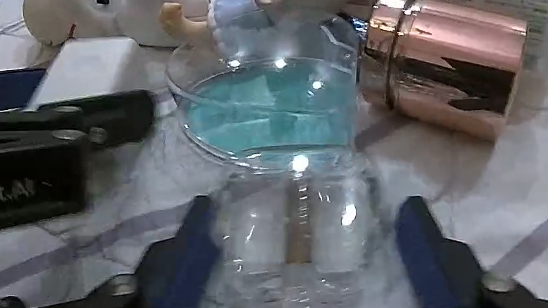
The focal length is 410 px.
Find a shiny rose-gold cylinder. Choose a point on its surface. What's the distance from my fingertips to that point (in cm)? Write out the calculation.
Where the fingertips would meet: at (309, 217), depth: about 12.9 cm
Shiny rose-gold cylinder: at (444, 64), depth: about 12.2 cm
Ahead = object depth - fingertip depth = 12.2 - 12.9 = -0.7 cm
Right of the fingertips: about 4.2 cm
Down from the fingertips: about -4.9 cm
Total distance = sqrt(ahead^2 + right^2 + down^2) = sqrt((-0.7)^2 + 4.2^2 + (-4.9)^2) = 6.5 cm
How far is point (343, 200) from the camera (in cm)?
10.8
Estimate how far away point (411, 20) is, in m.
0.127
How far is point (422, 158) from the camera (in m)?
0.133
